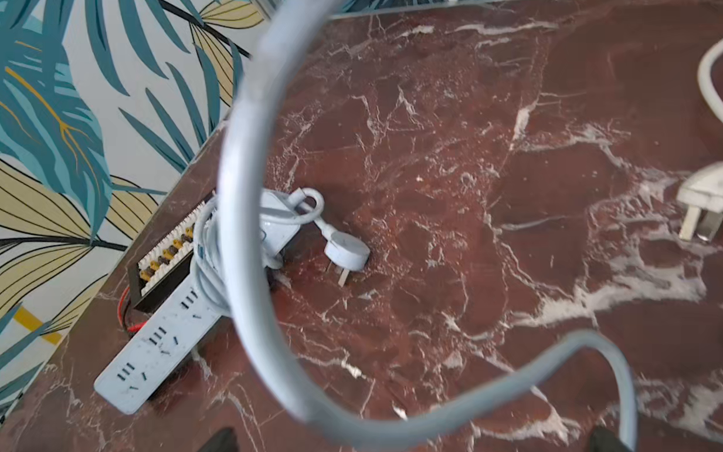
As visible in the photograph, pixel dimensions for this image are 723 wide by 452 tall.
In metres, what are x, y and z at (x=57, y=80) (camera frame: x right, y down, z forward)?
(-0.391, -0.177, 0.564)

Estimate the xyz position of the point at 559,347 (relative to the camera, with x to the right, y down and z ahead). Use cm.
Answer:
(12.2, 7.0, 23.0)

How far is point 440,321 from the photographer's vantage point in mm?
290

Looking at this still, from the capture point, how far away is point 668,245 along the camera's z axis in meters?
0.230

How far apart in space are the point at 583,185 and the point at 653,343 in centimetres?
11.4

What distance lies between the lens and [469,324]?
0.276 meters

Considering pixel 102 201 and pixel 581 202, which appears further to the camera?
pixel 102 201

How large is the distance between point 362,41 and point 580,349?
45.5cm

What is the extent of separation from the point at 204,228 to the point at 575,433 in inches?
12.29

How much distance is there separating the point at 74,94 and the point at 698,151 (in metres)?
0.710

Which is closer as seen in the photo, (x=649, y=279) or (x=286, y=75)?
(x=286, y=75)

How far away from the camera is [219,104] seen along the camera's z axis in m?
0.718

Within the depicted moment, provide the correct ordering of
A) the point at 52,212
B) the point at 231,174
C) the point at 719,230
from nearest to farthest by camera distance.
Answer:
the point at 231,174 < the point at 719,230 < the point at 52,212

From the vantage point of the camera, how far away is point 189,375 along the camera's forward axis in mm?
400

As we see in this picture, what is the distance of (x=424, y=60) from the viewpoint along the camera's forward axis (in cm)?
45.2

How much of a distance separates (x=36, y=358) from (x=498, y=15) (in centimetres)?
74.9

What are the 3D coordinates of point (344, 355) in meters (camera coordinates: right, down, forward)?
(-0.011, 0.096, 0.320)

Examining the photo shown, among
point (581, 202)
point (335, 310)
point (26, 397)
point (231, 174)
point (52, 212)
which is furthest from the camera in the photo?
point (52, 212)

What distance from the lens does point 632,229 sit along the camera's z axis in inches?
9.70

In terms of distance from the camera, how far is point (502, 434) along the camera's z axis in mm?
233

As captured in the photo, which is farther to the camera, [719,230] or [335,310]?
[335,310]

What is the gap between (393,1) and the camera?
57.1 centimetres

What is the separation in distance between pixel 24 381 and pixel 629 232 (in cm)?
77.0
